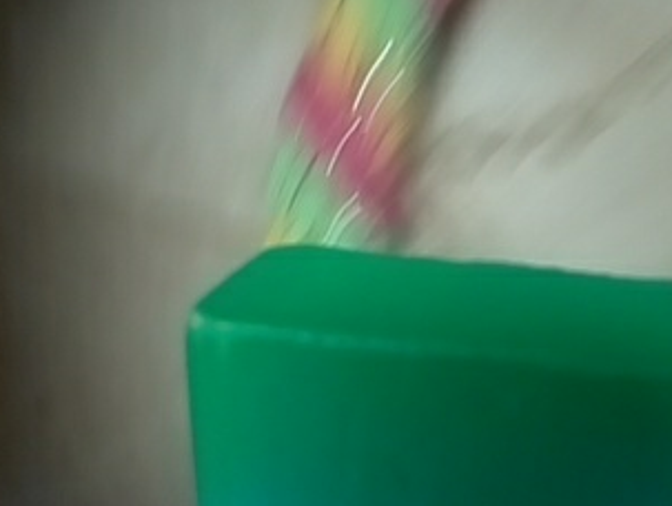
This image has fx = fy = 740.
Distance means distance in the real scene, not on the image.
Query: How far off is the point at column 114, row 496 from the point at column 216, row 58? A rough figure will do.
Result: 0.07 m
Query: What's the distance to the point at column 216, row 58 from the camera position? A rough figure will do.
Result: 0.12 m
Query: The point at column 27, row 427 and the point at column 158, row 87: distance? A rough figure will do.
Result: 0.06 m
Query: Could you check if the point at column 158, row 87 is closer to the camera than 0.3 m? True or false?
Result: true
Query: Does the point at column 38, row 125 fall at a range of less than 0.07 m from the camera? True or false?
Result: false
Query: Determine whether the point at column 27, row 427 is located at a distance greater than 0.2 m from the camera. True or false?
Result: false
